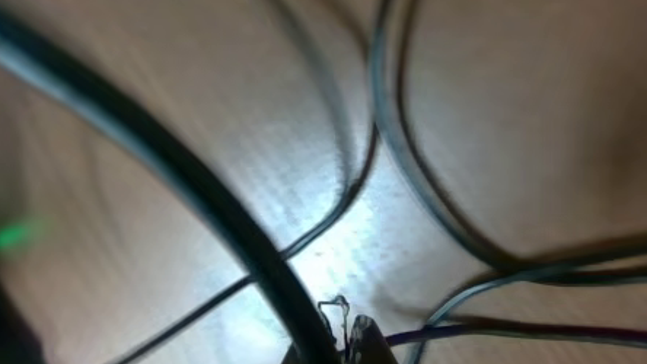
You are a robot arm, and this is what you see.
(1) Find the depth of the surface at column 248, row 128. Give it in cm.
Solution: roughly 21.7 cm
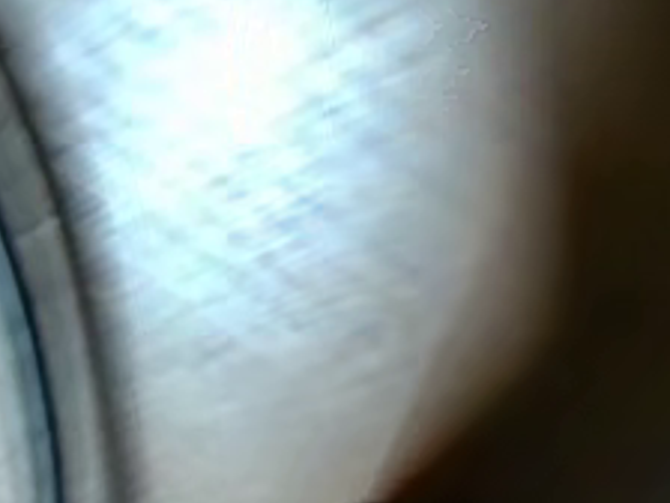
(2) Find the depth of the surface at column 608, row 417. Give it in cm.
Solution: roughly 7.7 cm
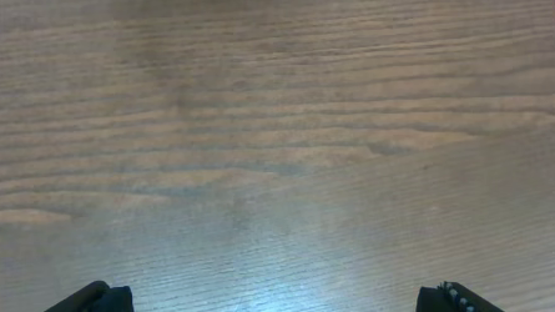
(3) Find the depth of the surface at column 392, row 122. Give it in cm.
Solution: roughly 34.8 cm
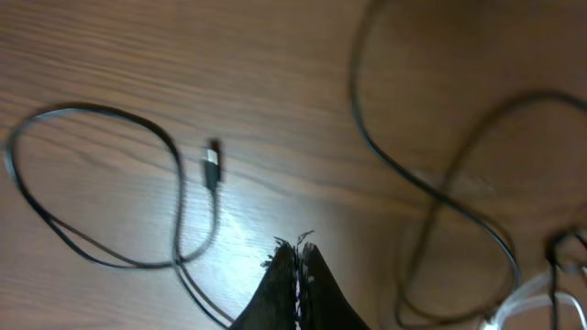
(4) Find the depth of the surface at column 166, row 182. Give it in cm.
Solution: roughly 28.1 cm
